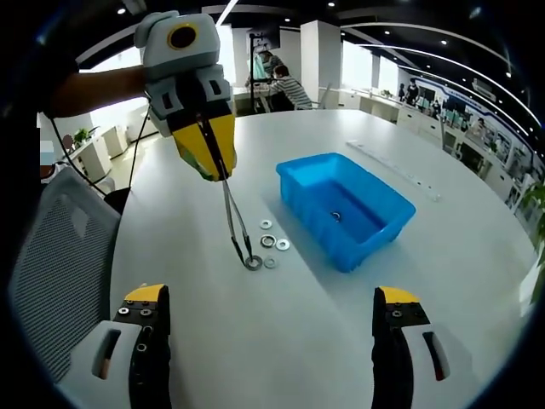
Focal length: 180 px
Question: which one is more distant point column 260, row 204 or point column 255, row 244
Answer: Point column 260, row 204.

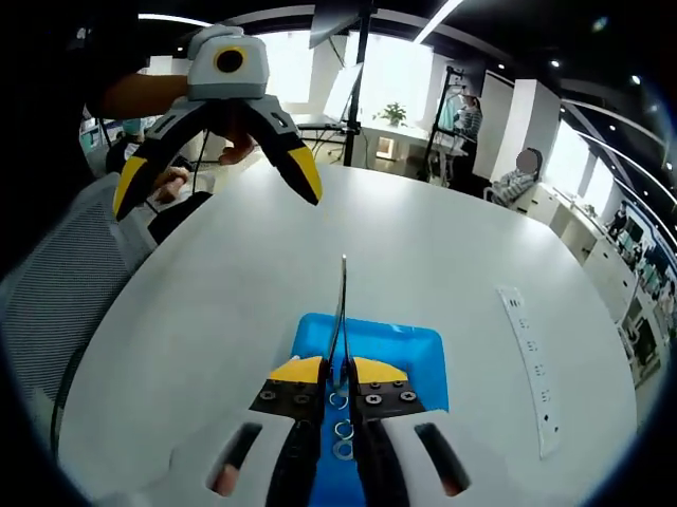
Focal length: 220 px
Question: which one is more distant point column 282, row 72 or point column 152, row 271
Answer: Point column 282, row 72.

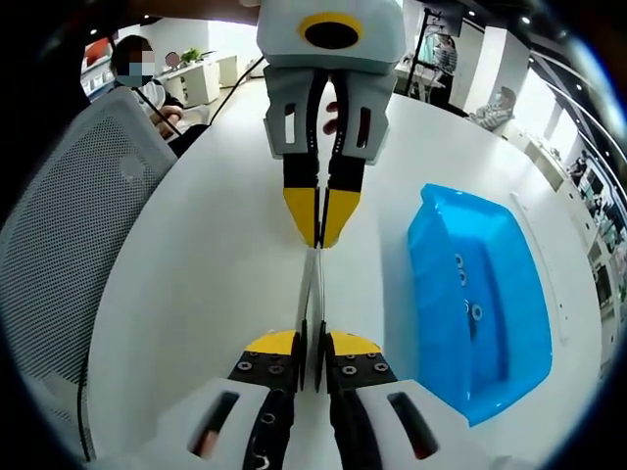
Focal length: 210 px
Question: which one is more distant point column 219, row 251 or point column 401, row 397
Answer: Point column 219, row 251.

